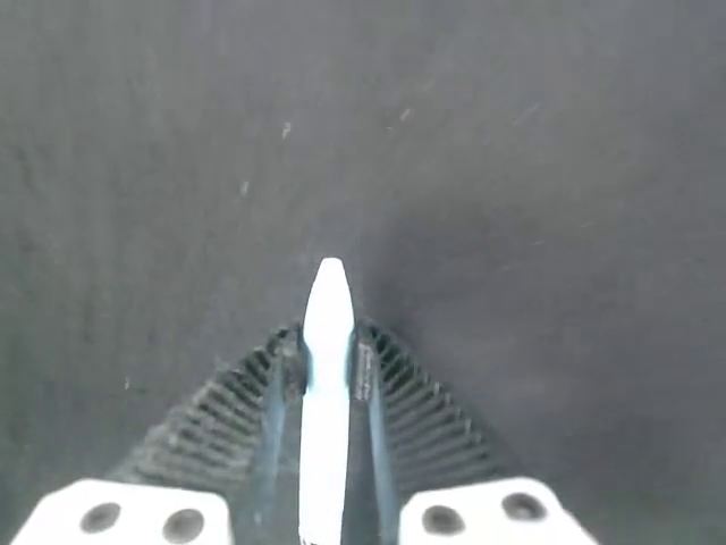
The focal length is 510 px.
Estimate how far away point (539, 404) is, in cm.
15.4
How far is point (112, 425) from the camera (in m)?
0.158
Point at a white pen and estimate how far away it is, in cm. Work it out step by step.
Pixel: (327, 296)
Edge pixels: (303, 400), (350, 402)
Size in the image = sqrt((350 - 303)^2 + (402 - 400)^2) = 47 px
Physical size ≈ 1.2 cm
Distance = focal length * physical size / size in the image = 510 * 1.2 / 47 = 13.0 cm
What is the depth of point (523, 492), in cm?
7.8
